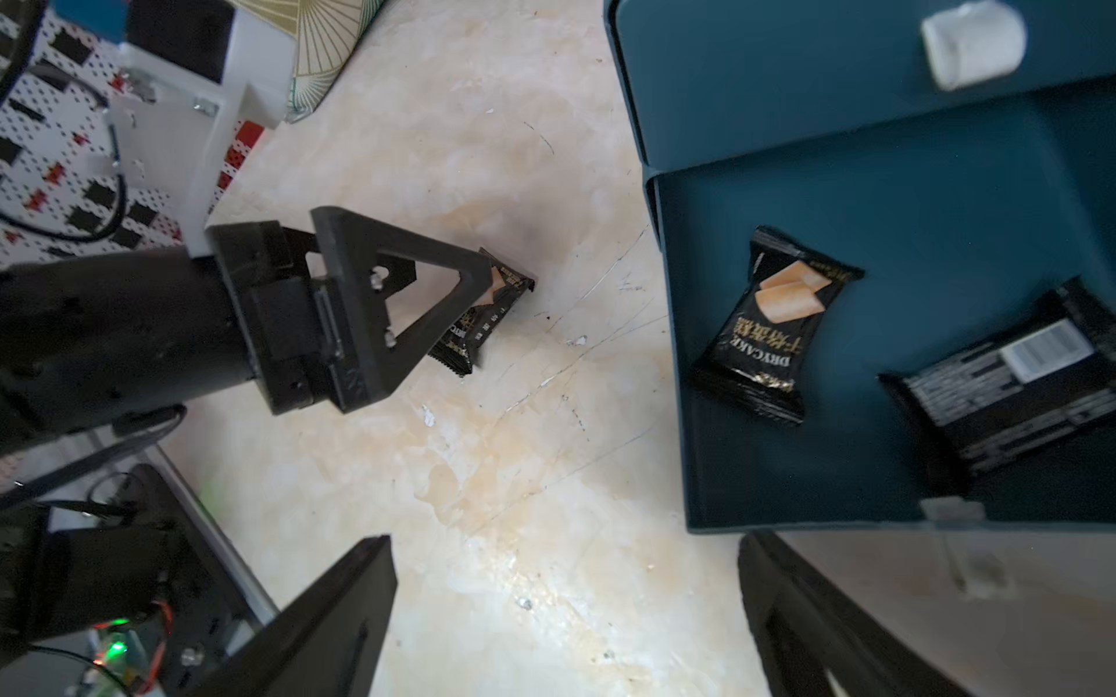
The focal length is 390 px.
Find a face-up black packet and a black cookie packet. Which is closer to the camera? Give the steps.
Face-up black packet: at (750, 364), depth ~ 19.1 cm
Black cookie packet: at (455, 352), depth ~ 25.8 cm
Comparison: 19.1 < 25.8
Closer: face-up black packet
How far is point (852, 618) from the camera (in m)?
0.067
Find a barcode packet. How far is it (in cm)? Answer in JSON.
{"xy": [1009, 383], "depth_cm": 15.9}
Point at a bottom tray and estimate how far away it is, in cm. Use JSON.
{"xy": [962, 199], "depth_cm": 19.3}
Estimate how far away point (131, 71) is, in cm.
12.8
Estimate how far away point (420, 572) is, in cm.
24.3
